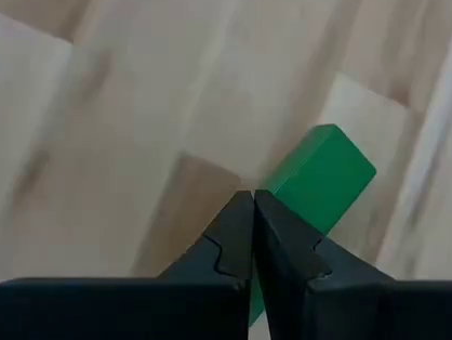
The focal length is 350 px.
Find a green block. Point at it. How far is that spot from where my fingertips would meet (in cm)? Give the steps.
Where the fingertips would meet: pixel (255, 209), depth ≈ 11.0 cm
Green block: pixel (323, 171), depth ≈ 11.2 cm
Forward = object depth − fingertip depth = 11.2 − 11.0 = 0.2 cm
Right of the fingertips ≈ 2.2 cm
Down from the fingertips ≈ -1.1 cm
Distance = √(forward² + right² + down²) = √(0.2² + 2.2² + (-1.1)²) = 2.5 cm
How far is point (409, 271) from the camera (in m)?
0.137
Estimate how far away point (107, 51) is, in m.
0.109
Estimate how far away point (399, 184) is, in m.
0.135
